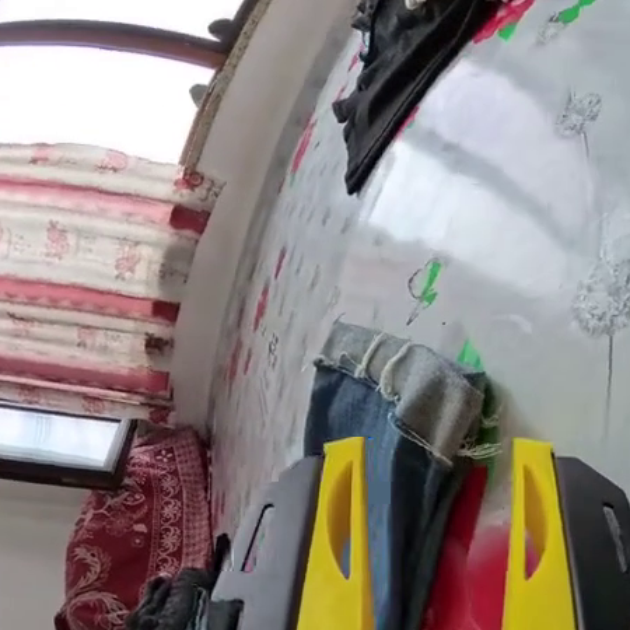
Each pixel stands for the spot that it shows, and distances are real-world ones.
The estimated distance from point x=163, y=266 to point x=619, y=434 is 179.3 centimetres.
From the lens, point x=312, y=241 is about 73.5 centimetres away.
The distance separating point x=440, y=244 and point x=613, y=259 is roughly 15.5 centimetres.
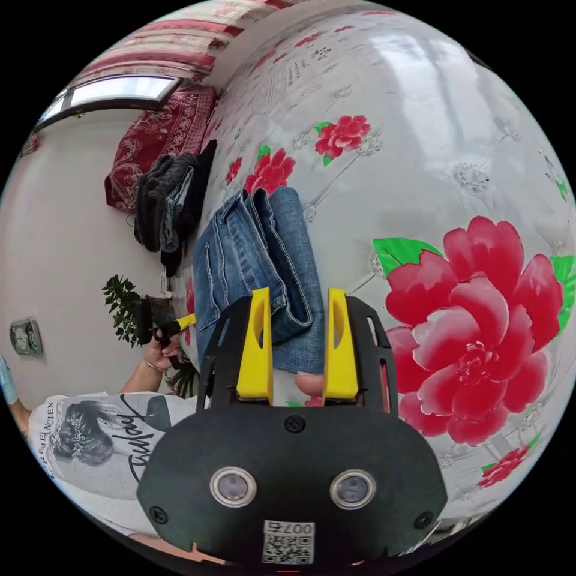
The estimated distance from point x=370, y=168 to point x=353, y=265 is 11.2 centimetres.
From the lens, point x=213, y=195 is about 47.1 centimetres away.
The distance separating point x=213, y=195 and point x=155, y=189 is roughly 19.7 centimetres.
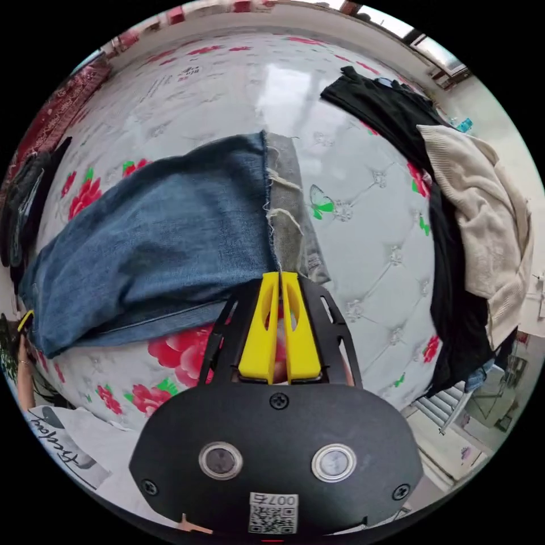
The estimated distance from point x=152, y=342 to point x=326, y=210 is 32.0 centimetres.
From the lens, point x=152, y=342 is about 18.7 centimetres away.
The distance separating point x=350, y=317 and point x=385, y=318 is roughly 7.5 centimetres.
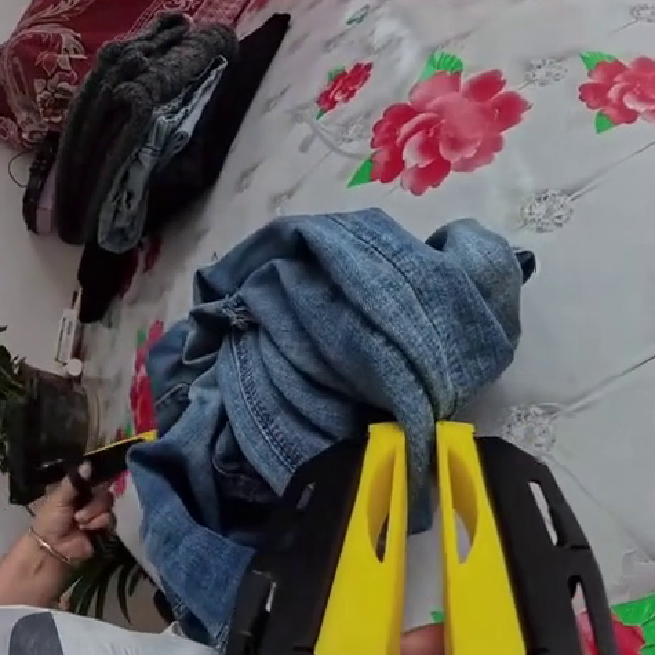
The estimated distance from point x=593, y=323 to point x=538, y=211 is 8.9 centimetres.
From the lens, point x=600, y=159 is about 21.3 centimetres away.
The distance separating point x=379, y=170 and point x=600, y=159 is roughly 19.5 centimetres.
